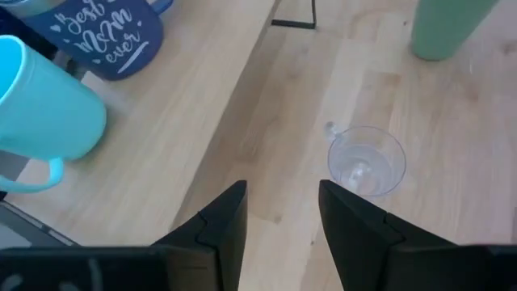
Is the list [the cyan mug seen at (52, 110), the green cup seen at (447, 18)] already sorted by image x from smallest to largest, with x growing rightward?
Yes.
Measuring distance in pixels from the image's bottom edge, which of the cyan mug seen at (52, 110) or the green cup seen at (447, 18) is closer?
The cyan mug.
In a 180-degree rotated copy of this photo, is the gripper to the right of the green cup seen at (447, 18)?
Yes.
In a y-up frame laid over the photo, is the y component of the offset vector from the dark handled mug seen at (107, 31) toward the cyan mug seen at (52, 110) positive or negative?
Negative.
If a tool sits on the left side of the dark handled mug seen at (107, 31) in the camera's view and pushes it sideways, will the dark handled mug seen at (107, 31) move away from the gripper?
No.
Pushing the dark handled mug seen at (107, 31) from its right side in the image, would it travel toward the edge or the middle of the photo?
The edge.
